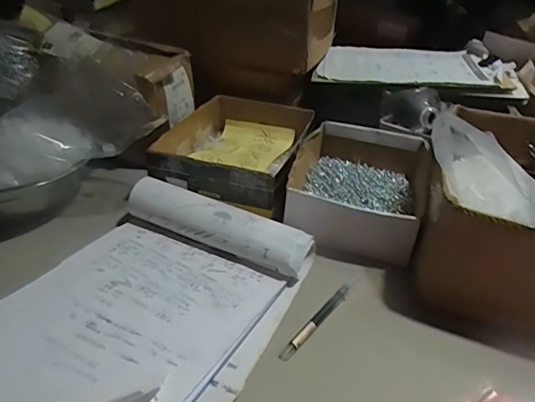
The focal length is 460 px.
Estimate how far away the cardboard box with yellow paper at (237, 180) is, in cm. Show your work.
Opposite edges: (148, 147), (285, 191)
Real span across the line of sight: about 21.6 cm
Span in the image = sqrt((285 - 148)^2 + (191 - 147)^2) = 144 px
Depth = focal length * real span / span in the image = 460 * 21.6 / 144 = 69.0 cm
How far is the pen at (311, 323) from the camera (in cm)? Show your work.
Opposite edges: (350, 284), (281, 359)
Real span across the line of sight: about 9.9 cm
Span in the image = sqrt((350 - 281)^2 + (359 - 284)^2) = 102 px
Depth = focal length * real span / span in the image = 460 * 9.9 / 102 = 44.6 cm
